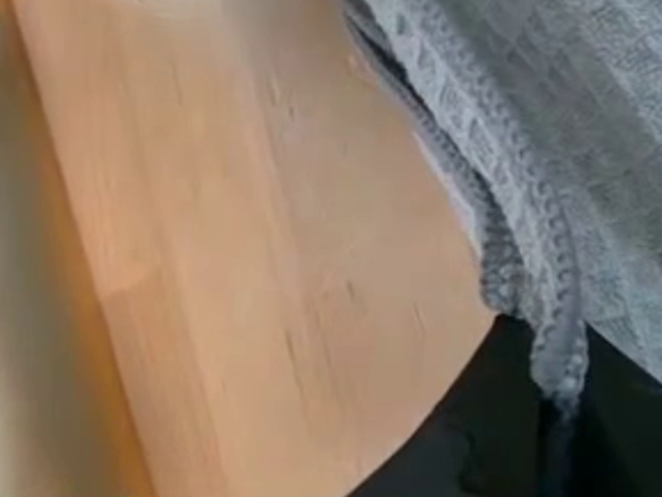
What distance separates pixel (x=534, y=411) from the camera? I'd estimate 7.1 cm.
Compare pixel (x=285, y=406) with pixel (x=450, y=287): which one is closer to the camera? Pixel (x=450, y=287), it seems.
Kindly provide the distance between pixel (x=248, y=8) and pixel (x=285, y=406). Best guess: 10.4 cm.
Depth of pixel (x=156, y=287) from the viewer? Looks like 23.4 cm.
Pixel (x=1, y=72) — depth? Pixel (x=1, y=72) sits about 27.0 cm away.
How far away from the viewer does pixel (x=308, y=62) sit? About 18.8 cm from the camera.
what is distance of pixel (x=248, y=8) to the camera About 20.2 cm.
